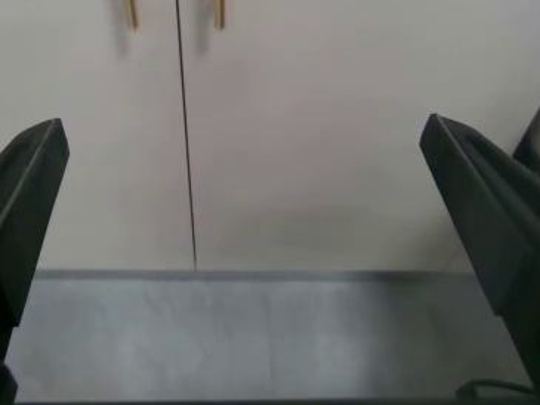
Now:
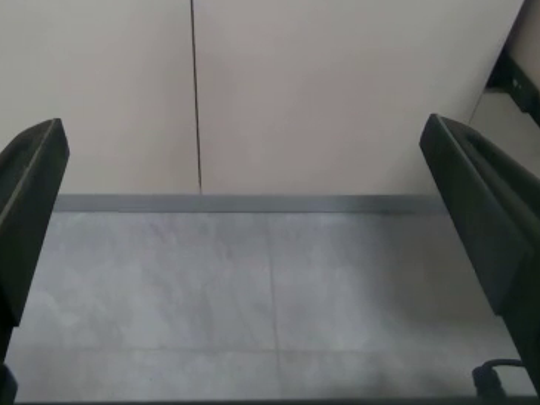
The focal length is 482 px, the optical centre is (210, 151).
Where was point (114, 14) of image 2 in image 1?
[99, 106]
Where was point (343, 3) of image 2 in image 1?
[352, 97]
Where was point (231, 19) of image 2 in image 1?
[228, 112]
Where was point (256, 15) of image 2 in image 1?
[255, 108]
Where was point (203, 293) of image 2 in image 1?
[197, 376]
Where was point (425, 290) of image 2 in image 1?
[435, 374]
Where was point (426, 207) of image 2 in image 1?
[435, 276]
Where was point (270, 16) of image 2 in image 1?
[270, 109]
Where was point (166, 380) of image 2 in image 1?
out of view
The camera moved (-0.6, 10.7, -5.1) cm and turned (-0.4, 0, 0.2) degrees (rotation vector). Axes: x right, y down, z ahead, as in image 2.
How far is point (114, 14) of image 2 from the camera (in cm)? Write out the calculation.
In image 1: (99, 106)
Lens distortion: small
Corrected for the turn = (99, 106) rotated by (0.4, 0, -0.2) degrees = (99, 103)
Shift in y = 103 - 14 = 89 px
Pixels from centre = 103 - 151 = -48 px
Depth = (focal length × move down - pixels from centre × move ahead) / shift = (482 × 10.7 - (-48) × (-5.1)) / 89 = (5157.4 - 244.8) / 89 = 4912.6 / 89 = 55.2 cm
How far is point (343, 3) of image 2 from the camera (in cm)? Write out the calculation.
In image 1: (352, 97)
Lens distortion: small
Corrected for the turn = (352, 97) rotated by (0.4, 0, -0.2) degrees = (352, 93)
Shift in y = 93 - 3 = 90 px
Pixels from centre = 93 - 151 = -58 px
Depth = (focal length × move down - pixels from centre × move ahead) / shift = (482 × 10.7 - (-58) × (-5.1)) / 90 = (5157.4 - 295.8) / 90 = 4861.6 / 90 = 54.0 cm
